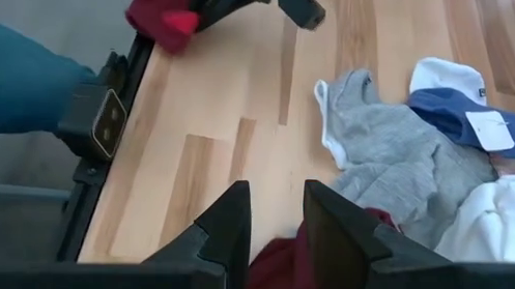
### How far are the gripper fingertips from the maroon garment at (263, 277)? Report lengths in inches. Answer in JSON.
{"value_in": 4.8}

